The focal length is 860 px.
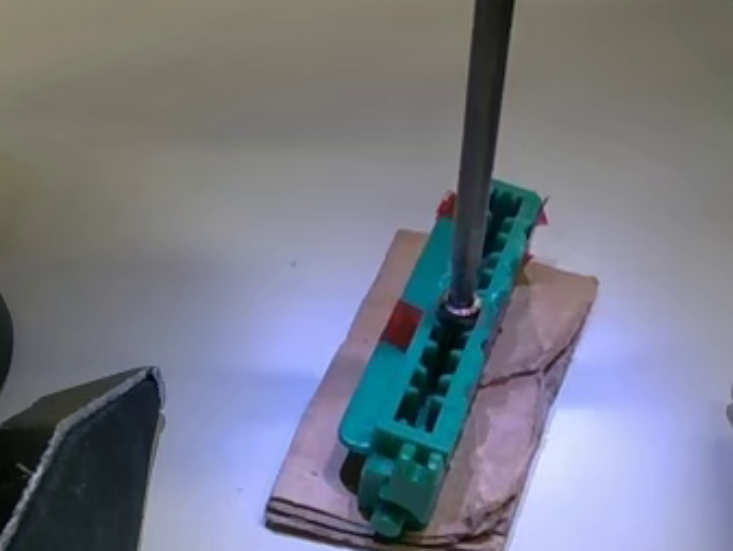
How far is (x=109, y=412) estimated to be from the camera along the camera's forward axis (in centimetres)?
8.6

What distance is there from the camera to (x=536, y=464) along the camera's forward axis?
0.328 ft

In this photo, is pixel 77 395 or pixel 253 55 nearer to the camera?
pixel 77 395

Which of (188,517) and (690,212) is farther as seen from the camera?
(690,212)

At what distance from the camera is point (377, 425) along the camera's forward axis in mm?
87

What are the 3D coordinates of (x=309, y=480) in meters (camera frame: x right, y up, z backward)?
(-0.006, -0.023, -0.096)

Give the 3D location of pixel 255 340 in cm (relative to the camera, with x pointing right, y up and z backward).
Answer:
(-1.5, -0.9, -11.4)

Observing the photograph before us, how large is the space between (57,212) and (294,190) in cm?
3.7

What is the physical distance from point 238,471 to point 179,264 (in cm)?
3.6

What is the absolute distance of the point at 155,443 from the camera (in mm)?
102

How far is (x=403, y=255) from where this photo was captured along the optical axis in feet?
0.406

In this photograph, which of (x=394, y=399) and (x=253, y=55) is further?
(x=253, y=55)

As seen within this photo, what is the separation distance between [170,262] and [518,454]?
57mm

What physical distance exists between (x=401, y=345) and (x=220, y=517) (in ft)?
0.093

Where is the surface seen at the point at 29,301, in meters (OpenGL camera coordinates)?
(-0.047, -0.004, -0.122)

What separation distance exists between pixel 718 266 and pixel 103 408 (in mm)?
85

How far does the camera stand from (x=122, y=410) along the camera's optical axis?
3.55 inches

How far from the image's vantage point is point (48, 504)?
0.070 meters

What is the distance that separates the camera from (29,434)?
7.7 centimetres

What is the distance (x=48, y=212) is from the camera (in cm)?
13.4

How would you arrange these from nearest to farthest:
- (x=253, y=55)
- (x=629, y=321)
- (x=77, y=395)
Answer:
(x=77, y=395)
(x=629, y=321)
(x=253, y=55)

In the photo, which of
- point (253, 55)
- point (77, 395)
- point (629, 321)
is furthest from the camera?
point (253, 55)

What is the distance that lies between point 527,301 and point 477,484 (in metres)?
0.029
